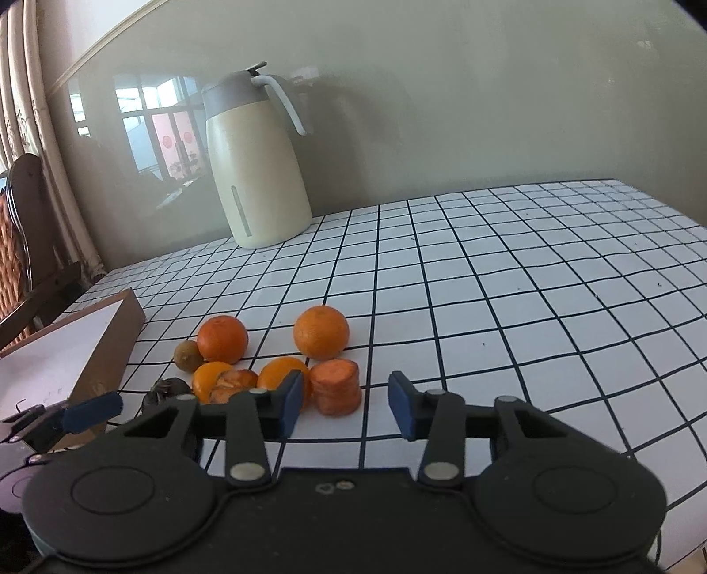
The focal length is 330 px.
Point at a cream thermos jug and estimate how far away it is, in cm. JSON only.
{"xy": [254, 162], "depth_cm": 42.4}
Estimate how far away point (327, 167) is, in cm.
54.3
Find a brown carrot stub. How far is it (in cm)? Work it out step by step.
Pixel: (335, 379)
Opposite edges: (332, 359), (339, 415)
Size in pixels = √((339 - 332)² + (415 - 359)²) = 56 px
True size ≈ 3.4 cm
Depth = focal length × true size / size in pixels = 330 × 3.4 / 56 = 20.0 cm
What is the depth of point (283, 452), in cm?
17.2
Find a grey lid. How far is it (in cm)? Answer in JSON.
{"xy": [234, 90], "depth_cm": 37.8}
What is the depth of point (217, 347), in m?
0.239
